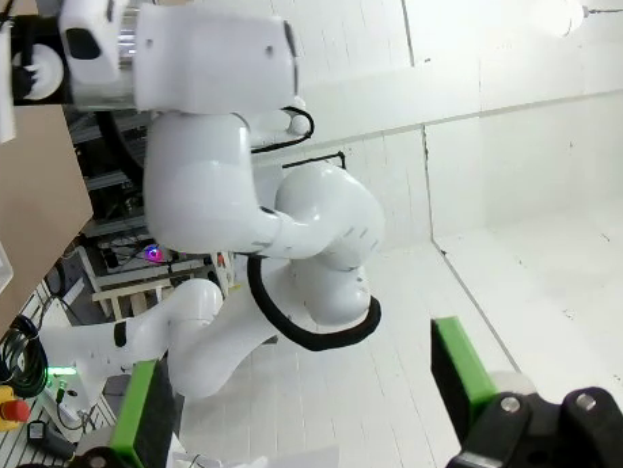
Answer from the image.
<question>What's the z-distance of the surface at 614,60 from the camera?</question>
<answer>350 cm</answer>
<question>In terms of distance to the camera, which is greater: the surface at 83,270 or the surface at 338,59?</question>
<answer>the surface at 338,59</answer>
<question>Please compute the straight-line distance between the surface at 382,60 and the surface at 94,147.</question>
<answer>215 cm</answer>
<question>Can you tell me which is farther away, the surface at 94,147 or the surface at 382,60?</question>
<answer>the surface at 382,60</answer>
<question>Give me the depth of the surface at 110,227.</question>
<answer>257 cm</answer>
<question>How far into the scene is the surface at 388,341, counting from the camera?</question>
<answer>325 cm</answer>
